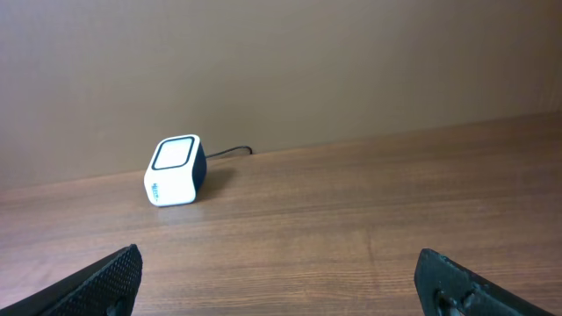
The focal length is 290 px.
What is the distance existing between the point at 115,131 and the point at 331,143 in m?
0.491

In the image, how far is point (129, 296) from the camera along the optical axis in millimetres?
88

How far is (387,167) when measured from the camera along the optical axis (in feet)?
1.619

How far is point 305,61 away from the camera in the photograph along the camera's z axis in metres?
0.558

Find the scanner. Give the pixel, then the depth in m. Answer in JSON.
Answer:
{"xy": [175, 171], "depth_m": 0.489}

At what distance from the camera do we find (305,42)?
0.543 m

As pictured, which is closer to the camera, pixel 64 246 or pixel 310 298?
pixel 310 298

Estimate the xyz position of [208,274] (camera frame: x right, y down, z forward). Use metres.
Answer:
(-0.085, 0.143, 0.346)

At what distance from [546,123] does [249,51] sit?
58.2 centimetres

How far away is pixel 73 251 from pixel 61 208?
0.194 m

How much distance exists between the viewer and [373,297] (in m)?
0.279

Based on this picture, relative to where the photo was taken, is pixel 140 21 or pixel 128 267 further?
pixel 140 21

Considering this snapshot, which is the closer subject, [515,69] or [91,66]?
[515,69]

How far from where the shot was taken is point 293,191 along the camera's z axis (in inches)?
18.81

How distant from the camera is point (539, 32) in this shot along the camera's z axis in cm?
51.2

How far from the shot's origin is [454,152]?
499 mm

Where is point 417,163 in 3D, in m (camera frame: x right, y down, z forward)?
(0.239, 0.012, 0.488)

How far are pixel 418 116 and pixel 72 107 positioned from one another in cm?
75.4
